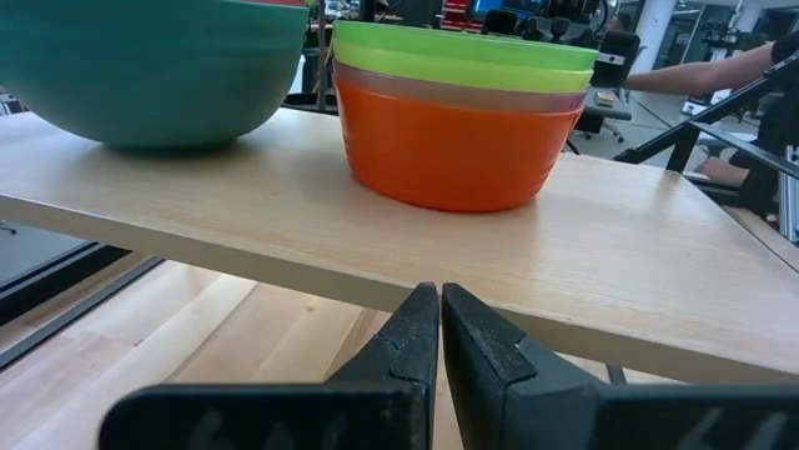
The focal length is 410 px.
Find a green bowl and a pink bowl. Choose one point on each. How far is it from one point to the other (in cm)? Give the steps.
Green bowl: at (392, 38), depth ≈ 14.1 cm
Pink bowl: at (453, 95), depth ≈ 14.1 cm
Offset across the image ≈ 3.0 cm
Depth offset = 14.1 − 14.1 = 0.0 cm
Straight-line distance = √(offset across the image² + depth offset²) = √(3.0² + 0.0²) = 3.0 cm
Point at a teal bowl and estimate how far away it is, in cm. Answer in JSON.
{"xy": [162, 80], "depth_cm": 16.0}
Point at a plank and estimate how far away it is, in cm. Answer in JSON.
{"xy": [617, 266], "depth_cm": 14.8}
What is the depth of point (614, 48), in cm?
48.9
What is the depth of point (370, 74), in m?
0.152
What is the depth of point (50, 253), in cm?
34.3
